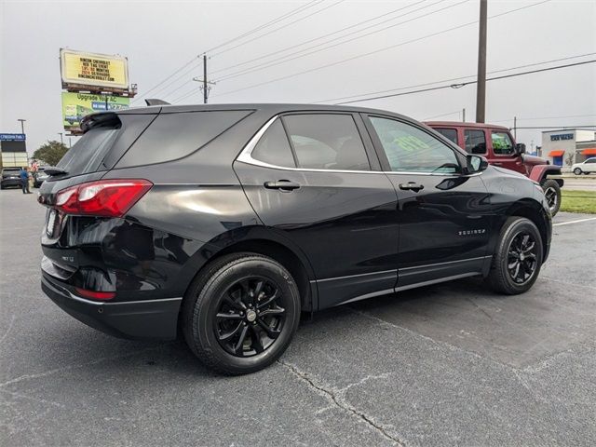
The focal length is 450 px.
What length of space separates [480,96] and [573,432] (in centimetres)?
1523

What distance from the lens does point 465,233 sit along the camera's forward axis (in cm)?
392

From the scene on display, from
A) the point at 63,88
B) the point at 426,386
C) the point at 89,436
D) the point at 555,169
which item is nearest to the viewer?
the point at 89,436

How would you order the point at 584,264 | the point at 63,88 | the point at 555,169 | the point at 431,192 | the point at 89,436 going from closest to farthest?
the point at 89,436, the point at 431,192, the point at 584,264, the point at 555,169, the point at 63,88

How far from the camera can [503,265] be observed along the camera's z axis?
13.9 ft

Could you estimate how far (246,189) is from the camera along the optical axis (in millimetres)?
2818

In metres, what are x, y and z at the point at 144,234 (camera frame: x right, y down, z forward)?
(-0.87, 0.06, 2.52)

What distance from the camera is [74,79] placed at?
59219 millimetres

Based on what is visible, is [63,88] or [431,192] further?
[63,88]

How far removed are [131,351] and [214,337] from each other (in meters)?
0.93

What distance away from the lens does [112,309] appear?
2498 mm

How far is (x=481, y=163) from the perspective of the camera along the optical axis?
4.12m

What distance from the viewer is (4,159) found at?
162 ft

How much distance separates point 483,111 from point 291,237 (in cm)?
1482

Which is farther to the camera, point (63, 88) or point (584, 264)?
point (63, 88)

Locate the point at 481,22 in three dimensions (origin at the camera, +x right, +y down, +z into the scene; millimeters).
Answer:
(6478, -7068, 15680)

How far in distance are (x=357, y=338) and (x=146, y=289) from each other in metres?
1.66

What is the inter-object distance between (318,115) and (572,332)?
2611mm

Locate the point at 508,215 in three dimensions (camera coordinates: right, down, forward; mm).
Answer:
(2039, -77, 4305)

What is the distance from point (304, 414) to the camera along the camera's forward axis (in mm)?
2428

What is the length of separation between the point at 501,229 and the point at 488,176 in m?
0.53

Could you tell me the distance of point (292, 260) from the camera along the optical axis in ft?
10.2
